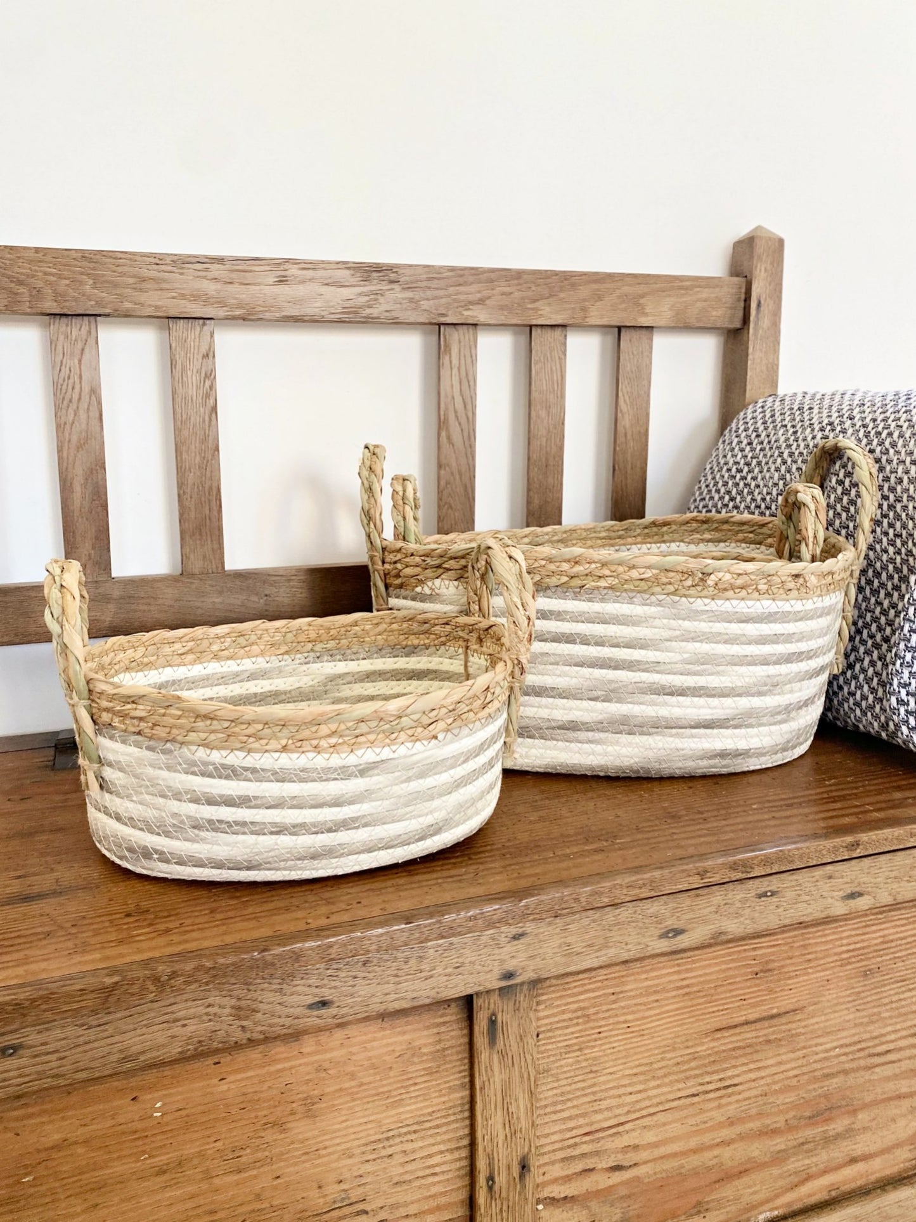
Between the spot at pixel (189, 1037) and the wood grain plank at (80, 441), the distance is 0.474 meters.
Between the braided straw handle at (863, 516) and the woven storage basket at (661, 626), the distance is 0.184 meters.
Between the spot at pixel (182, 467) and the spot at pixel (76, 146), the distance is 0.246 meters.
